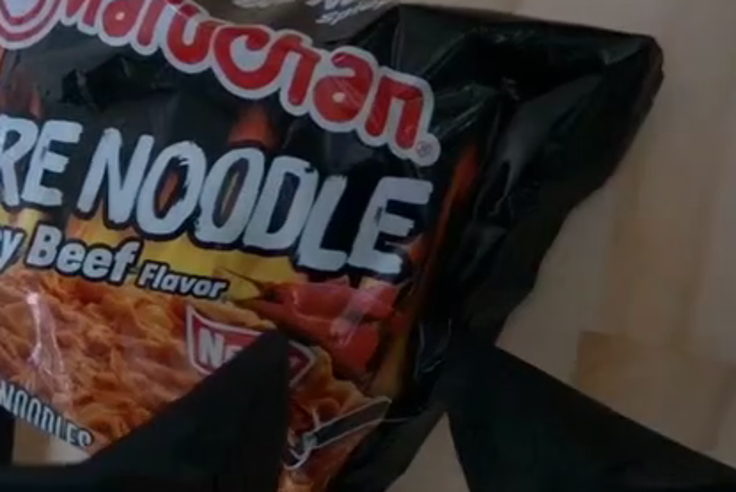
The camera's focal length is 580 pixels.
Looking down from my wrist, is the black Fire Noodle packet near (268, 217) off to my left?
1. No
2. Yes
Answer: 2
